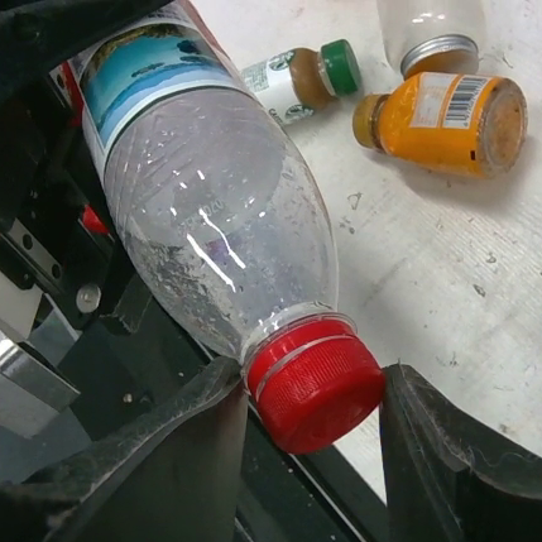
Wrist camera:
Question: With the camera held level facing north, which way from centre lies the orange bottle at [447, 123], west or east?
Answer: East

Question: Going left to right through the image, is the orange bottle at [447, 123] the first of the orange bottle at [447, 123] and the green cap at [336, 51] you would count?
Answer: No

